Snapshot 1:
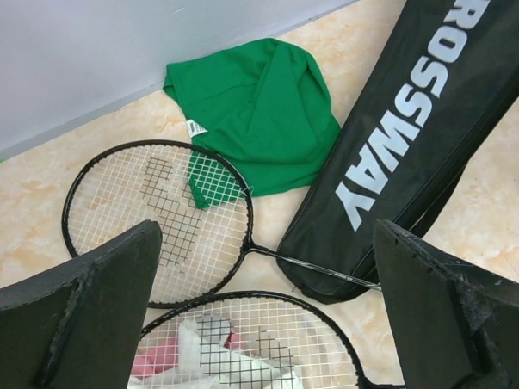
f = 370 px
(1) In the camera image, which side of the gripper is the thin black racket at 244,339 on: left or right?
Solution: left
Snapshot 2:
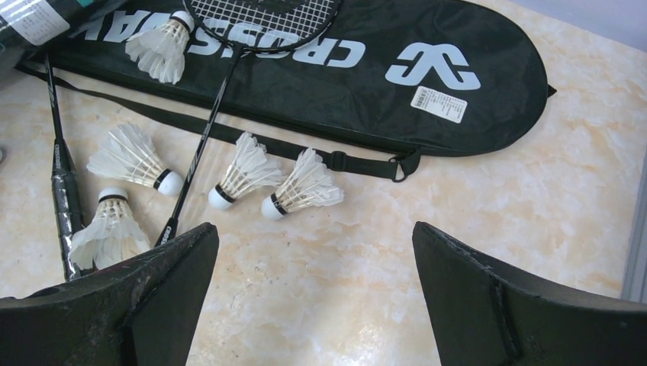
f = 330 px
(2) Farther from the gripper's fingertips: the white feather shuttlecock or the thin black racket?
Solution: the thin black racket
